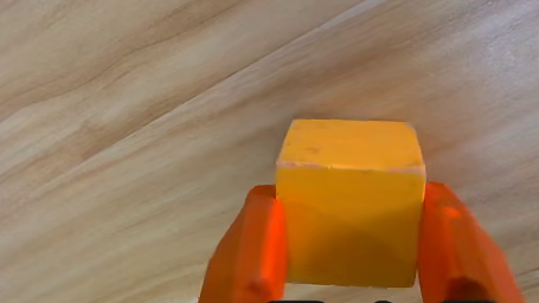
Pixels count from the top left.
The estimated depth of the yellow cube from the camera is 12.6 cm.
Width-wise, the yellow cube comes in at 3.9 cm.
